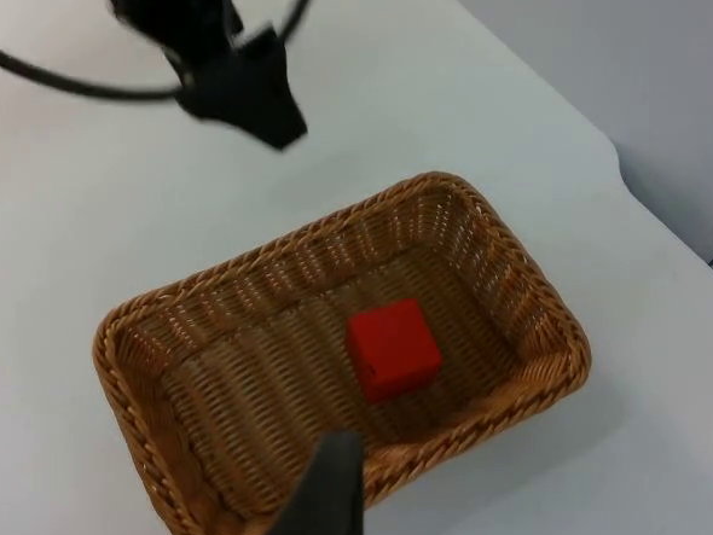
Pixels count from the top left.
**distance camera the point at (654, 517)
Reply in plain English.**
The distance from the camera to the point at (654, 517) is 19.9 in.

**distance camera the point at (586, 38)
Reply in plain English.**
The distance from the camera to the point at (586, 38) is 24.8 in.

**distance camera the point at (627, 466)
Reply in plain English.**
The distance from the camera to the point at (627, 466) is 20.5 in.

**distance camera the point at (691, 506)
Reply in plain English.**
The distance from the camera to the point at (691, 506) is 20.1 in.

